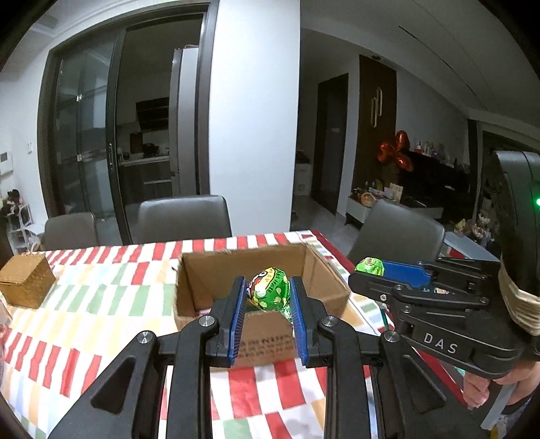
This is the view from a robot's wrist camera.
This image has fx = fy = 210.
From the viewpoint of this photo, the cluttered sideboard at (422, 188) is 2451 millimeters away.
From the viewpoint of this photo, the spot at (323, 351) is 65 millimeters away.
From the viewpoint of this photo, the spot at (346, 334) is 68 millimeters away.
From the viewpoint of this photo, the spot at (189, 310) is 312 millimeters away.
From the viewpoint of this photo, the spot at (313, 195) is 3624 millimeters away.
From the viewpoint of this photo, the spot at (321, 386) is 256 millimeters away.
